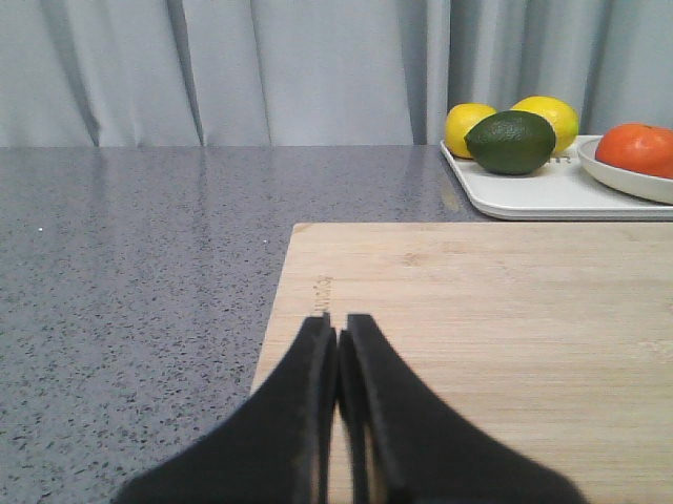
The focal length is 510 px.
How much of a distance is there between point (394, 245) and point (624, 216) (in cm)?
20.1

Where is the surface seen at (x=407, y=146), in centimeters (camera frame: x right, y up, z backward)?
(9.1, 10.7, -67.1)

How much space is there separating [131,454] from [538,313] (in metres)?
0.196

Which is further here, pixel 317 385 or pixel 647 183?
pixel 647 183

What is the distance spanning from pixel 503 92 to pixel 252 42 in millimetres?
330

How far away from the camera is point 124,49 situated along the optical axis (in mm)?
618

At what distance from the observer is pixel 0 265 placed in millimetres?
356

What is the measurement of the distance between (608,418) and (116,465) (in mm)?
185

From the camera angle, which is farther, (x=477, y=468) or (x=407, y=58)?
(x=407, y=58)

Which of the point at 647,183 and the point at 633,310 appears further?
the point at 647,183

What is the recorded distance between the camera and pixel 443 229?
366mm

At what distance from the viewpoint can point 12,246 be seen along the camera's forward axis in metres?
0.385

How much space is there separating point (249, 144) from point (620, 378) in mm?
542

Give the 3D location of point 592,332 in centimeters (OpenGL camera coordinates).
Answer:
(12.1, -4.9, -24.6)

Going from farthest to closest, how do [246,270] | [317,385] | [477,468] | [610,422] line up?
[246,270], [610,422], [317,385], [477,468]

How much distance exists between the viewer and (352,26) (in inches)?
24.31

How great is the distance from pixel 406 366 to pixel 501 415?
4.87 inches

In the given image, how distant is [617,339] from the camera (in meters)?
0.240

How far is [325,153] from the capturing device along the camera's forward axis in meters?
0.635

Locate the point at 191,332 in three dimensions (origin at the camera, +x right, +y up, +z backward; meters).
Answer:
(-0.078, -0.056, -0.278)

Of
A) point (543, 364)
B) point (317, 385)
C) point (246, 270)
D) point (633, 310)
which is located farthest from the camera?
point (246, 270)

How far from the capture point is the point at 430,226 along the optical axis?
0.372 metres

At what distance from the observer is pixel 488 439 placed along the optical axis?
2.70 inches
